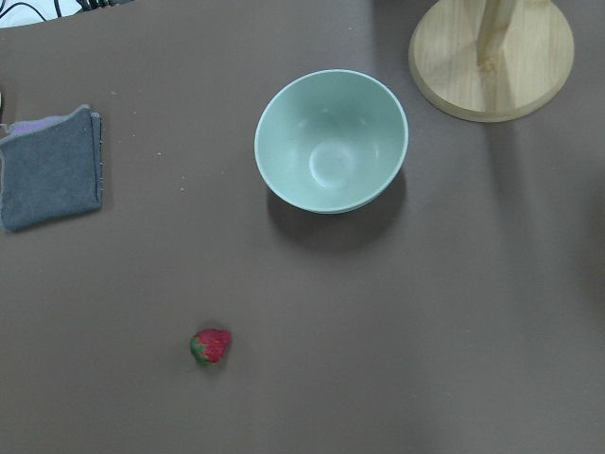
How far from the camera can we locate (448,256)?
1.264 feet

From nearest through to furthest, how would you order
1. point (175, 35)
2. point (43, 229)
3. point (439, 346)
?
point (439, 346) → point (43, 229) → point (175, 35)

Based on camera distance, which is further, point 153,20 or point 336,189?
point 153,20

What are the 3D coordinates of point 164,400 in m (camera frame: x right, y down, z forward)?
(-0.128, 0.162, 0.404)

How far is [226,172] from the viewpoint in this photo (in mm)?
453

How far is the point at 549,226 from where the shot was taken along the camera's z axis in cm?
37.5

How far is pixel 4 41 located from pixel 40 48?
6.4cm

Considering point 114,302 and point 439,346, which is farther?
point 114,302

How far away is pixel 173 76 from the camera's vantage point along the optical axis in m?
0.50

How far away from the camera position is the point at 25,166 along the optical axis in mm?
498

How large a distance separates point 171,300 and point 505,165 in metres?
0.34

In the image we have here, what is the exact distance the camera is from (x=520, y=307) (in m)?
0.36

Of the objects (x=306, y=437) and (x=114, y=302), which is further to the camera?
(x=114, y=302)

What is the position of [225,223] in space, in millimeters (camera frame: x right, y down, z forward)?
(-78, -2, 438)

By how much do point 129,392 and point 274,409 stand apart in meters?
0.14

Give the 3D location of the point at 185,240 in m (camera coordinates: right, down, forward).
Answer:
(-0.119, 0.015, 0.442)

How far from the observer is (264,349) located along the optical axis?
0.40 m

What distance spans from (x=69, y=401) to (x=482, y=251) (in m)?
0.41

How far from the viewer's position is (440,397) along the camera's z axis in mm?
358

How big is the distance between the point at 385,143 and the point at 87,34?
410 mm

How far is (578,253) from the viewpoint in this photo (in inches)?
14.35

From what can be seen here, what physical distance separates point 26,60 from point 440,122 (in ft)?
1.69

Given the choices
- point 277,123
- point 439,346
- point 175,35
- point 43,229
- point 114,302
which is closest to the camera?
point 439,346
